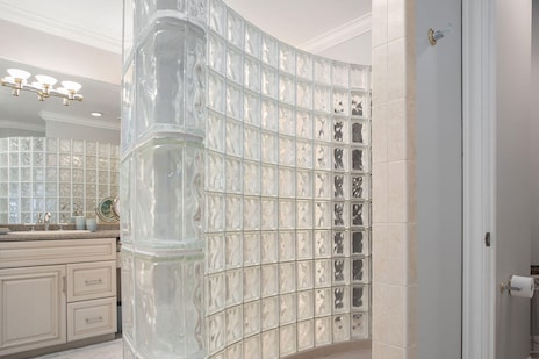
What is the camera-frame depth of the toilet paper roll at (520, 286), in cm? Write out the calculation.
Edges: (509, 286), (534, 286)
Real size across the line of sight ~ 12.4 cm
Apparent size = 534 - 509 = 25 px
Focal length ~ 340 px
Distance = focal length * real size / apparent size = 340 * 12.4 / 25 = 168.6 cm
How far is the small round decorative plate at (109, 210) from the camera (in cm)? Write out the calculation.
Edges: (108, 197), (108, 222)
Real size across the line of sight ~ 26.2 cm
Apparent size = 222 - 197 = 25 px
Distance = focal length * real size / apparent size = 340 * 26.2 / 25 = 356.3 cm
